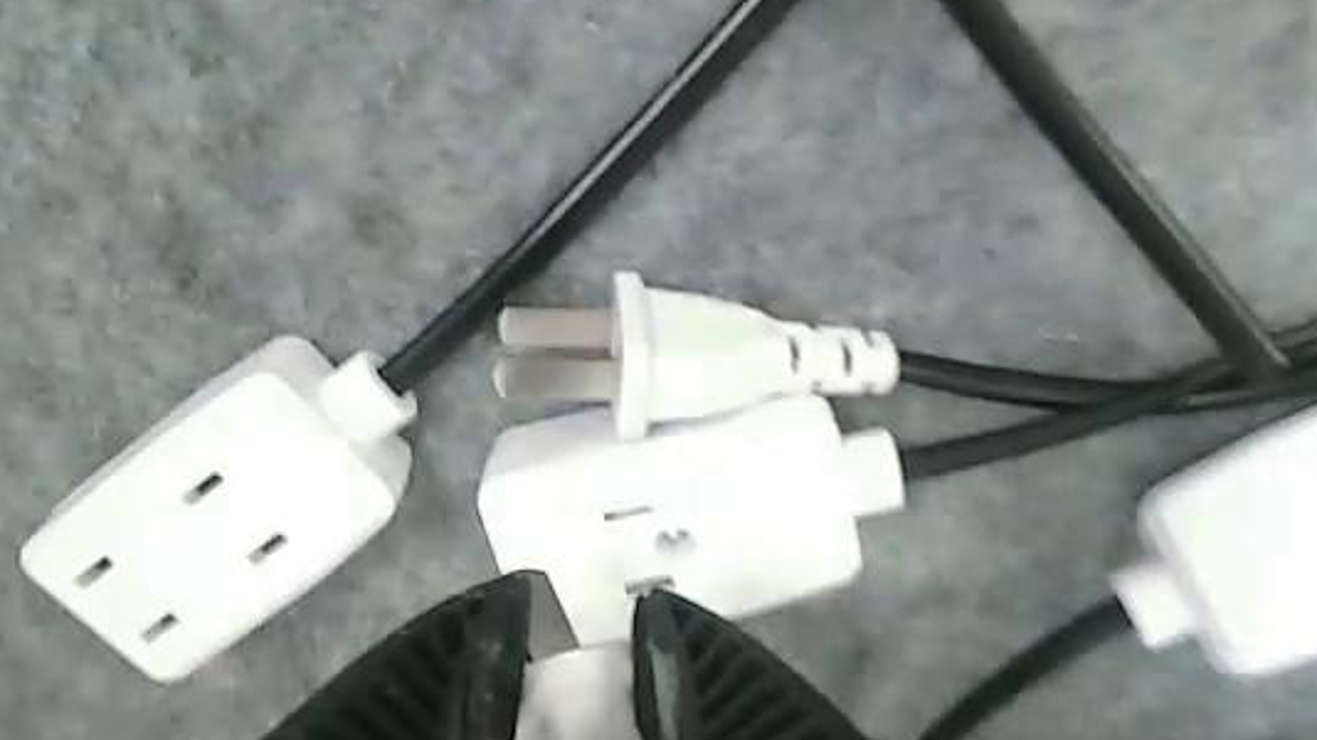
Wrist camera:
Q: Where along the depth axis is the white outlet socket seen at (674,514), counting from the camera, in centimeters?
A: 15.1
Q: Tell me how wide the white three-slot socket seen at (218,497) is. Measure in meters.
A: 0.030
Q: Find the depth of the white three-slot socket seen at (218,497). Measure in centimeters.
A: 14.9
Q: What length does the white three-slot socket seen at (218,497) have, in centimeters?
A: 5.4
